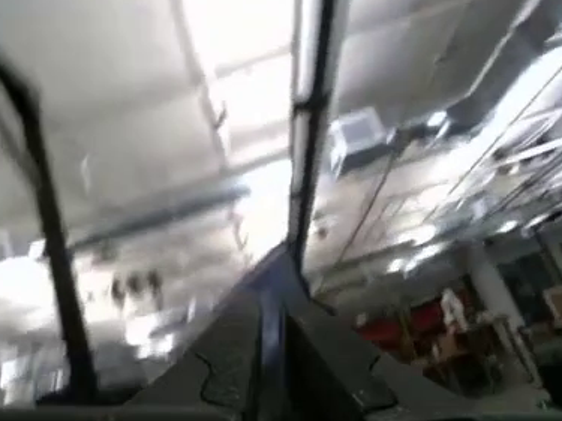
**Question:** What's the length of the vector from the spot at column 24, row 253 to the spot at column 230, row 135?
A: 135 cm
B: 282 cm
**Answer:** A

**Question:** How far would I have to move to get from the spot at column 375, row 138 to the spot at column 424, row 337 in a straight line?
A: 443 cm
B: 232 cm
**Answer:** B

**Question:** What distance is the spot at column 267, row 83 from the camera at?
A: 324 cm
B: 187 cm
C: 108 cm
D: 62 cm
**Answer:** B

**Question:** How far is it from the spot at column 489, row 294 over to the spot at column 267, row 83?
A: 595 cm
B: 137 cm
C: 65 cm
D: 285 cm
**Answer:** D

